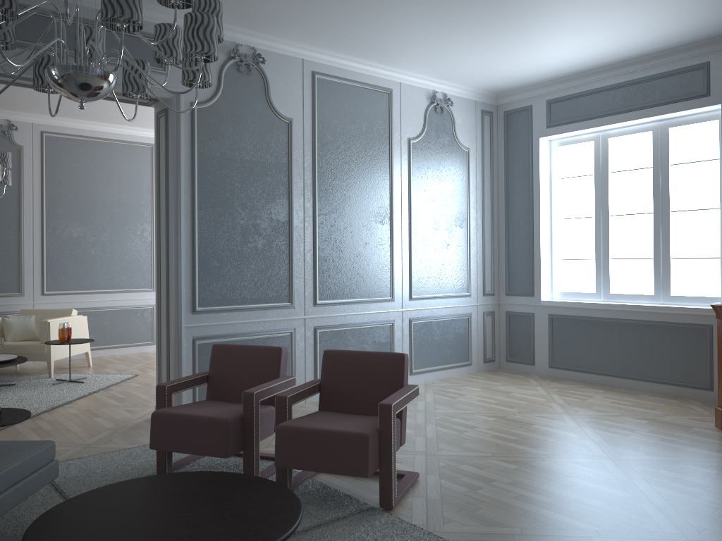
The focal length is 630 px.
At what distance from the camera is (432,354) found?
571 centimetres

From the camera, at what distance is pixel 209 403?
3299 millimetres

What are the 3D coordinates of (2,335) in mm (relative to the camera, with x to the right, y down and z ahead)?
(-3614, 767, 6302)

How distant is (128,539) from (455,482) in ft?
5.41

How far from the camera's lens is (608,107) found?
17.7 feet

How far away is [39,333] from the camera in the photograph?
5953 mm

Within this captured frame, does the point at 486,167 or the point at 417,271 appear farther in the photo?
the point at 486,167

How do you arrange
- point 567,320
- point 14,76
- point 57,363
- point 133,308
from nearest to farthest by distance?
point 14,76 → point 567,320 → point 57,363 → point 133,308

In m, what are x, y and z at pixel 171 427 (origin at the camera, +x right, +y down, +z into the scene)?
(-0.91, 0.80, 2.99)

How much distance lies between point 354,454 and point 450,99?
4.05 meters

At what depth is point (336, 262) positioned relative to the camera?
502cm

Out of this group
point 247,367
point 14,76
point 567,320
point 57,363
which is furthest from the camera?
point 57,363

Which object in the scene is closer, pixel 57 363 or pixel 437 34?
pixel 437 34

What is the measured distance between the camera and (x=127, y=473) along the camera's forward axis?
3187mm

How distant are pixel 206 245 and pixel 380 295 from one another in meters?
1.63

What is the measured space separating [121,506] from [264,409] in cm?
109

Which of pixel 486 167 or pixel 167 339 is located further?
pixel 486 167

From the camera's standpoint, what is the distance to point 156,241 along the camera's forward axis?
4.39 m

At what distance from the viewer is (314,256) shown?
4.88 m

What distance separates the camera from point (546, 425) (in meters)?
4.09

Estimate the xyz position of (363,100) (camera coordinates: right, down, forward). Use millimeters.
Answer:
(21, -1330, 5216)

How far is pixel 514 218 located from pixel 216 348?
3.65 meters

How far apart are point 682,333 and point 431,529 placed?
10.9 feet
